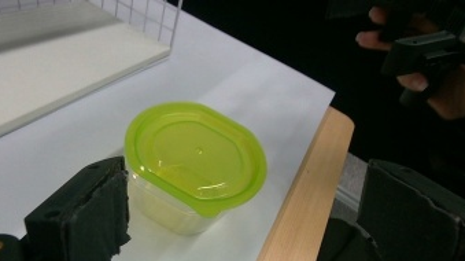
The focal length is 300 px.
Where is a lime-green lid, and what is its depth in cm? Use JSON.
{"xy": [194, 153], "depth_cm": 21.8}
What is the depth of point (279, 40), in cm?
95.1
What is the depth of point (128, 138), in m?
0.200
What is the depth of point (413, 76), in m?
0.260
